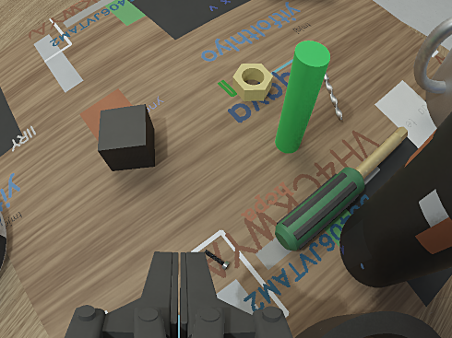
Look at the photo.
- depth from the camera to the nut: 248 millimeters
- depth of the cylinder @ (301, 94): 167 millimeters
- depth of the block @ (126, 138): 209 millimeters
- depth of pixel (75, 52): 289 millimeters
